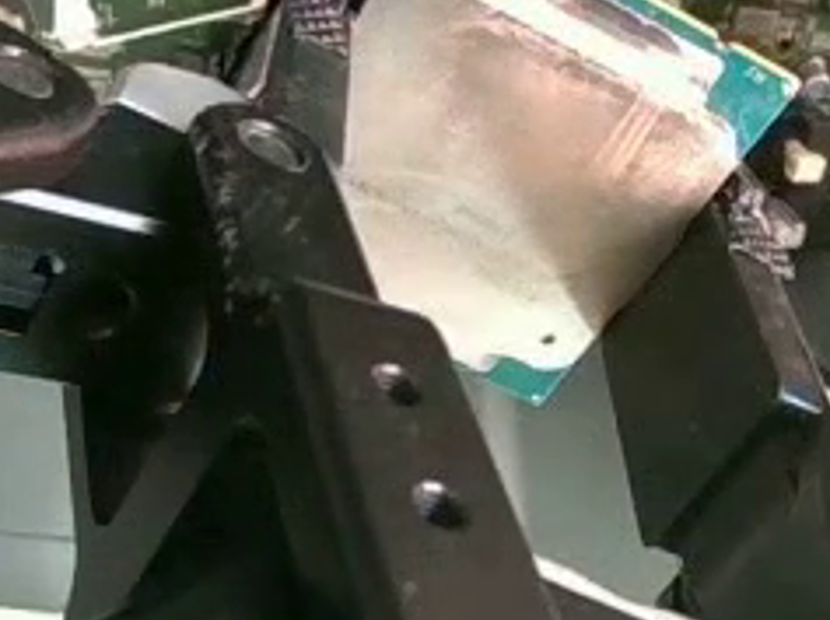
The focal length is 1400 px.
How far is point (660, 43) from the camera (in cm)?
14.3
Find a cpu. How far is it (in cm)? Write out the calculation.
Location: (530, 159)
Edge pixels: (347, 53), (672, 247)
Apparent size = √((672 - 347)² + (247 - 53)²) = 378 px
Actual size ≈ 4.0 cm
Depth = focal length · actual size / apparent size = 1400 · 4.0 / 378 = 14.8 cm
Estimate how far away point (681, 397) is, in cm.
13.6
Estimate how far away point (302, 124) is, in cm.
12.2
